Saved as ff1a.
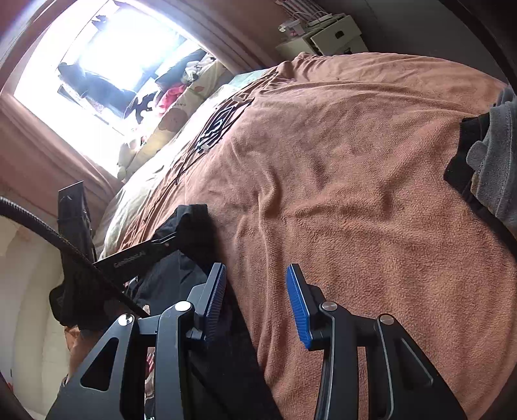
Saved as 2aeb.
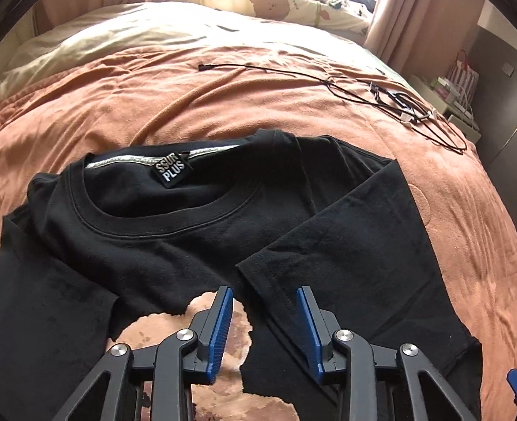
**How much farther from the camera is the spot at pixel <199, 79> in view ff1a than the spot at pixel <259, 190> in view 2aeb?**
0.91 m

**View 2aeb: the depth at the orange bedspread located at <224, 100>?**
0.26 m

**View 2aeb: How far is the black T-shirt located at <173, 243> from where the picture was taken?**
0.16 m

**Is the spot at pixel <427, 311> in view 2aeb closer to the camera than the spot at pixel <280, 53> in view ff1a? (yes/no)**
yes

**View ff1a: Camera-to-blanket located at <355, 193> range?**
0.17 m

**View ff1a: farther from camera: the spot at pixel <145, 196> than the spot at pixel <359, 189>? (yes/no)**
yes

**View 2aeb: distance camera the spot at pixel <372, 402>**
0.04 m

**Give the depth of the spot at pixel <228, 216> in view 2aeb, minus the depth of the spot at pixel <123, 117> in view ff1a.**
-1.10 m

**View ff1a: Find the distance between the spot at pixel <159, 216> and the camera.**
0.54 m

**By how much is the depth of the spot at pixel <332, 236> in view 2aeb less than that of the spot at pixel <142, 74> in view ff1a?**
1.33 m

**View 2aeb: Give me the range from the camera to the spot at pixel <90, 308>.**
0.12 m

